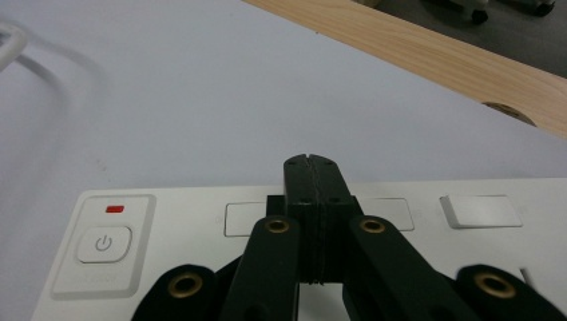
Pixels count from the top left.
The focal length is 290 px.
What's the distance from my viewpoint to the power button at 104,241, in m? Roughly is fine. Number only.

0.11

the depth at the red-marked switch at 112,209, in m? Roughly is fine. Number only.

0.11

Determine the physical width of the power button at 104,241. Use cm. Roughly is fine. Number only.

2

